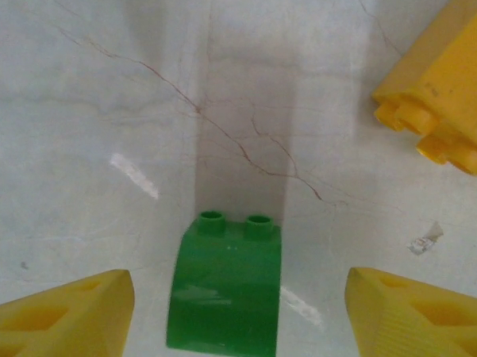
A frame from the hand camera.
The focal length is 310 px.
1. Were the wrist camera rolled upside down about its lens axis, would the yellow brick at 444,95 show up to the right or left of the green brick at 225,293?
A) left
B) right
A
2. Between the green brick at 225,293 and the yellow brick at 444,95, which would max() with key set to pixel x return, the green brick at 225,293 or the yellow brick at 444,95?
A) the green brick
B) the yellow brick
B
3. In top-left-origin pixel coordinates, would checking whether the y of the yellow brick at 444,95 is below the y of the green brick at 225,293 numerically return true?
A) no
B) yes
B
